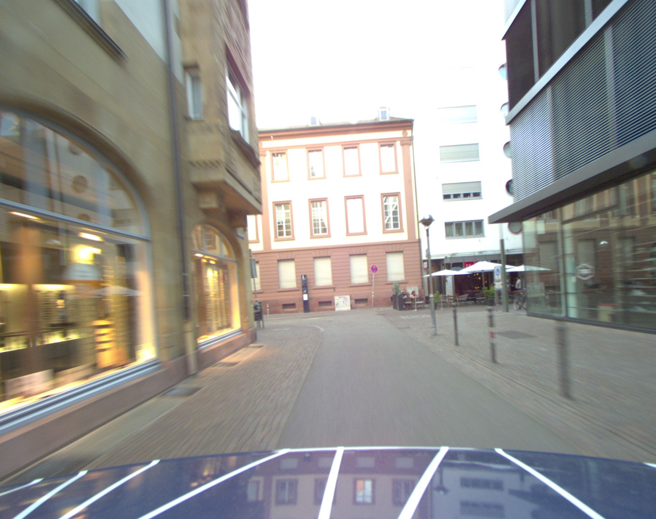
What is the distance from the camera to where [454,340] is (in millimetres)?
8656

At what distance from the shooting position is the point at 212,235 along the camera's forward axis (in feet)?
27.9

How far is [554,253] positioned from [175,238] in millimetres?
25686

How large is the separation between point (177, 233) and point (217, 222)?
2.12m

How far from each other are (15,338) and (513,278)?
2863cm

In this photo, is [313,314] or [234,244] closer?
[234,244]

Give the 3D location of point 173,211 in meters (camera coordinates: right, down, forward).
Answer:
(-2.83, -0.86, 5.94)

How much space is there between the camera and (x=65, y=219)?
5.42 meters

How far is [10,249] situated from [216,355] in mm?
4293

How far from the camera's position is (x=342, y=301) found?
73.6 ft

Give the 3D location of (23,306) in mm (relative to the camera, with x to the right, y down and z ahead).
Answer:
(-3382, 536, 3538)

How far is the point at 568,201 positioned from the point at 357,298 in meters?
15.2

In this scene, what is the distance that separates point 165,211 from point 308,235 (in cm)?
1786

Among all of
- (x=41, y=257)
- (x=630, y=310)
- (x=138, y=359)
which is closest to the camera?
(x=138, y=359)

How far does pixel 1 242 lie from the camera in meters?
3.60

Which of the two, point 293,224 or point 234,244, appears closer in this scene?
point 234,244

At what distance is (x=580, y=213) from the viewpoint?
9171 mm

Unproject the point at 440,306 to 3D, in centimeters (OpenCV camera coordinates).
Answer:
(769, 320, 2033)

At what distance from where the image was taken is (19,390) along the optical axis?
11.3ft

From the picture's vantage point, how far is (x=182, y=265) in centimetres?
610

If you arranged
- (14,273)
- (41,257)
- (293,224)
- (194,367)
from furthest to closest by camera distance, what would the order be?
(293,224) > (41,257) > (194,367) > (14,273)

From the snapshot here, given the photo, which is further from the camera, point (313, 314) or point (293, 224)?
point (293, 224)

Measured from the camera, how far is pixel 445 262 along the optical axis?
22677 mm
